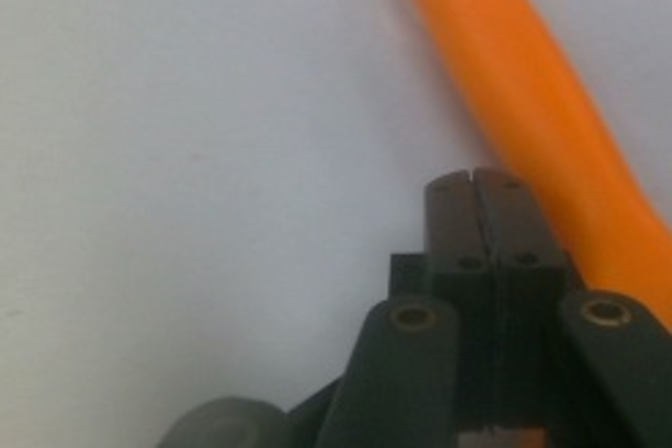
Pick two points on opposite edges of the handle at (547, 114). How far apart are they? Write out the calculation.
True span ≈ 1.8 cm
Edge pixels: (496, 146), (582, 93)
Span in pixels = √((582 - 496)² + (146 - 93)²) = 101 px
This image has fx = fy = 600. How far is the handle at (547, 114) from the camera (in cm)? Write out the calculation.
Depth = focal length · true span / span in pixels = 600 · 1.8 / 101 = 10.7 cm
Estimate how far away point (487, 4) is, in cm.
12.2
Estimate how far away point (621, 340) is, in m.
0.066
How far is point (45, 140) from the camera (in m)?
0.129
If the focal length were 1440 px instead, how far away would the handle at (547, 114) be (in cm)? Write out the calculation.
Depth = focal length · true span / span in pixels = 1440 · 1.8 / 101 = 25.7 cm
